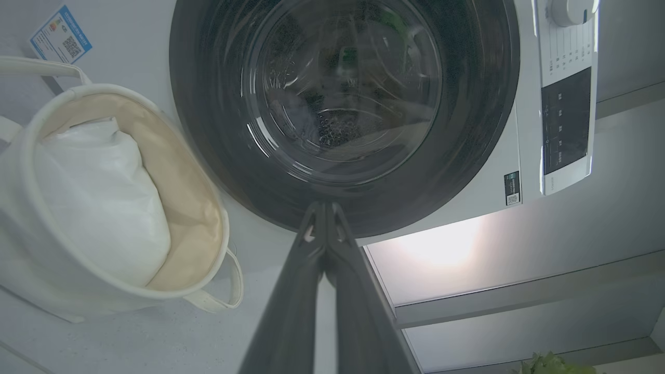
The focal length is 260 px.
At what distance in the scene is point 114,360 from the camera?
418 mm

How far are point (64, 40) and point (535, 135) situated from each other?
775mm

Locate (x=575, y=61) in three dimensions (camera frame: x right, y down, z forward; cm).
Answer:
(33.7, -16.5, 33.6)

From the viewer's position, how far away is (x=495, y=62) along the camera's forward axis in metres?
0.31

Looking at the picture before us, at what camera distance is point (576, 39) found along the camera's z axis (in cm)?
32.5

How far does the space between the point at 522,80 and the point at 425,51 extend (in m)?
0.14

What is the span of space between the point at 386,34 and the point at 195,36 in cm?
26.9

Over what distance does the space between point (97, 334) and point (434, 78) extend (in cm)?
68.3

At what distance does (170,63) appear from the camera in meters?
0.36

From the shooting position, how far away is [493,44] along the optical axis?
30.6 cm

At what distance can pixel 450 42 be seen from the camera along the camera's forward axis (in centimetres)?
34.0

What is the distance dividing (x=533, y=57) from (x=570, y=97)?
8.9cm

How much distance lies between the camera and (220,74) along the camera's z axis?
382mm

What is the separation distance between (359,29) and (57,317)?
632 millimetres

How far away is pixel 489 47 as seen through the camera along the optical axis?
31.0cm

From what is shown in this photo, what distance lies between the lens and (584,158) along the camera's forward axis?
398mm

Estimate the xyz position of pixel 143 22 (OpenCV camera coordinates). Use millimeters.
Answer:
(-280, -238, 372)

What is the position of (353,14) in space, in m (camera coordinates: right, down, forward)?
(0.033, -0.239, 0.365)
